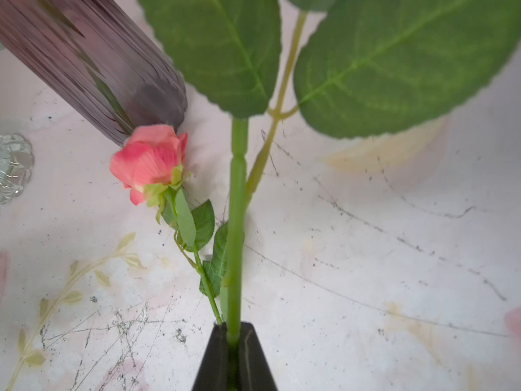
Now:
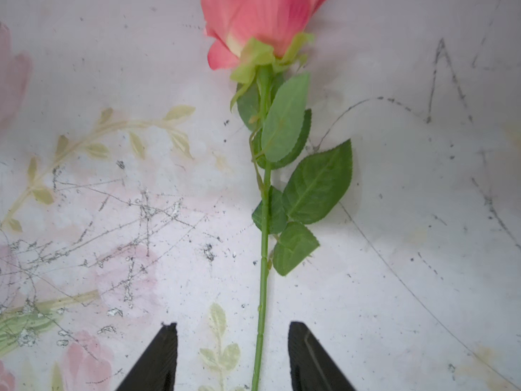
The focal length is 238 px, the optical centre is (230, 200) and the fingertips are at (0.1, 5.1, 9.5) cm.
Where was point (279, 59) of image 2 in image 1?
[170, 183]
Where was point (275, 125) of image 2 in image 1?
[183, 222]
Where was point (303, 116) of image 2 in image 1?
[193, 211]
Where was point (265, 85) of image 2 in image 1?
[171, 200]
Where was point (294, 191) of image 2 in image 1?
[217, 257]
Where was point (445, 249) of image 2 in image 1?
[328, 247]
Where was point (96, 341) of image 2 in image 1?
out of view
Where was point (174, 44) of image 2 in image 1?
[109, 198]
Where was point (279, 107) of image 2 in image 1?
[179, 212]
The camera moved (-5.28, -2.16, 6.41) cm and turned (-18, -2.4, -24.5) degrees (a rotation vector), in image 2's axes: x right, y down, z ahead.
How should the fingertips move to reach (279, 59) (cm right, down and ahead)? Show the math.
Match in image 1: (170, 183)
Lens distortion: small
With the camera's turn undone = (170, 183) rotated by (18, 2.4, 24.5) degrees = (205, 82)
Parallax in x = 205 - 279 = -74 px
Pixels from centre = 205 - 230 = -25 px
Depth = (focal length × move right - pixels from centre × move ahead) / parallax = (238 × (-5.28) - (-25) × 6.41) / (-74) = (-1256.64 - (-160.25)) / (-74) = -1096.39 / (-74) = 14.8 cm
Right of the camera ≈ 3.1 cm
Down from the camera ≈ -8.1 cm
From the fingertips = (right, down, depth) - fingertips = (3.1, -8.1, 14.8) - (0.1, 5.1, 9.5) = (3.0, -13.2, 5.3) cm
Between the fingers? no
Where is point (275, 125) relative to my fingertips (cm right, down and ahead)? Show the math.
Match in image 1: (183, 222)
Lens distortion: small
With the camera's turn undone = (183, 222) rotated by (18, 2.4, 24.5) degrees = (203, 128)
Parallax in x = 203 - 275 = -72 px
Pixels from centre = 203 - 230 = -27 px
Depth = (focal length × move right - pixels from centre × move ahead) / parallax = (238 × (-5.28) - (-27) × 6.41) / (-72) = (-1256.64 - (-173.07)) / (-72) = -1083.57 / (-72) = 15.0 cm
Right of the camera ≈ 2.9 cm
Down from the camera ≈ -4.4 cm
From the fingertips = (right, down, depth) - fingertips = (2.9, -4.4, 15.0) - (0.1, 5.1, 9.5) = (2.8, -9.5, 5.5) cm
Between the fingers? no
